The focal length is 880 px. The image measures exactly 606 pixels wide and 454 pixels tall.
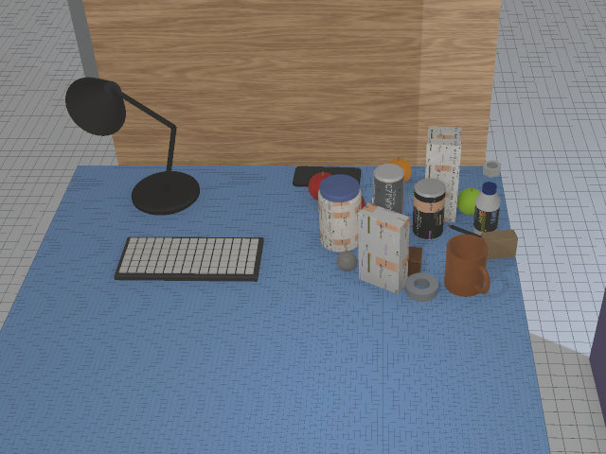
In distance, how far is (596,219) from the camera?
2.983 metres

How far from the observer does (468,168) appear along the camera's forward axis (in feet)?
6.856

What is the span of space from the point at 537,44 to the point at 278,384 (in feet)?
9.322

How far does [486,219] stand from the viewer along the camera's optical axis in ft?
6.097

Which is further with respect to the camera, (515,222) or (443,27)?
(515,222)

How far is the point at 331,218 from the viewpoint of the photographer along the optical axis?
5.948 feet

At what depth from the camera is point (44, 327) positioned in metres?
1.740

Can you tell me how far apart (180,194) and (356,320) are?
565 mm

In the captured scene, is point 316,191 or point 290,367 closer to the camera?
point 290,367

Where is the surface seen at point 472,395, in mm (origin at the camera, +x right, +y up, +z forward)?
(301, -299, 1555)

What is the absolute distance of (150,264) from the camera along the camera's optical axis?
184.8 cm

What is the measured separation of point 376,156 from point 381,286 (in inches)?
30.27

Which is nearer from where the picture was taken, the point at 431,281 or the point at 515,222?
the point at 431,281

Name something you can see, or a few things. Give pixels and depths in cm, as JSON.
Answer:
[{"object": "keyboard", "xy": [190, 259], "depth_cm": 185.4}, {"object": "can", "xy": [428, 208], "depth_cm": 183.4}]

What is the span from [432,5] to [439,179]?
548 mm

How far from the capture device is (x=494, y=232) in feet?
5.982

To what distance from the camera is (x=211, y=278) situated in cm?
181.6

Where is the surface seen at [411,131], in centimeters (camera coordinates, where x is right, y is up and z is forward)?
(29.8, 26.2, 241.8)
